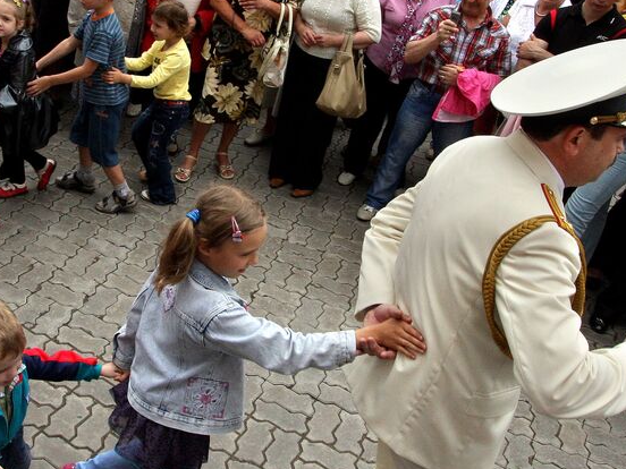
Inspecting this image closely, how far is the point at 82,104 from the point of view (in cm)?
500

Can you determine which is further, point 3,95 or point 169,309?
point 3,95

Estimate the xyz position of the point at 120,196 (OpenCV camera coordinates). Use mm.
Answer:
(-1444, -287, 5228)

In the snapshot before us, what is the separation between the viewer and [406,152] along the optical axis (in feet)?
19.1

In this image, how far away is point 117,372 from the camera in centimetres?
282

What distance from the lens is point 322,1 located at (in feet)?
17.8

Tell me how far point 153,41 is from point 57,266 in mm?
1871

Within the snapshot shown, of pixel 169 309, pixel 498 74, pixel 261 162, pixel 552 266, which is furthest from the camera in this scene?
pixel 261 162

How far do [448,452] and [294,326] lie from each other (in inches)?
87.8

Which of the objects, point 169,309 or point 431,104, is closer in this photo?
point 169,309

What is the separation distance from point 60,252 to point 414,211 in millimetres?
3006

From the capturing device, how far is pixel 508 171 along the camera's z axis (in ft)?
7.35

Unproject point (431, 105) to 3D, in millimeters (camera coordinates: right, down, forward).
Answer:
(868, -993, 5629)

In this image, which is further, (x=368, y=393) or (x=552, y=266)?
(x=368, y=393)

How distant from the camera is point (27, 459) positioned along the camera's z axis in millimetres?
2882

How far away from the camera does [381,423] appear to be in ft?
8.75

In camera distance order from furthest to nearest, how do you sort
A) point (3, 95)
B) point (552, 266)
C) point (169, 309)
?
point (3, 95)
point (169, 309)
point (552, 266)

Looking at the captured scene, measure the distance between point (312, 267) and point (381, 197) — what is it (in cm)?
105

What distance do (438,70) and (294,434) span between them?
9.30ft

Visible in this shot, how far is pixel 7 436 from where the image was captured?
2584 mm

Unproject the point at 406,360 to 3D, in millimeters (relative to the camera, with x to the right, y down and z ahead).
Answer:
(295, 415, 2515)

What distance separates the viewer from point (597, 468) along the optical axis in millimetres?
4402

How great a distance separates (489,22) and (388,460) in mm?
3557
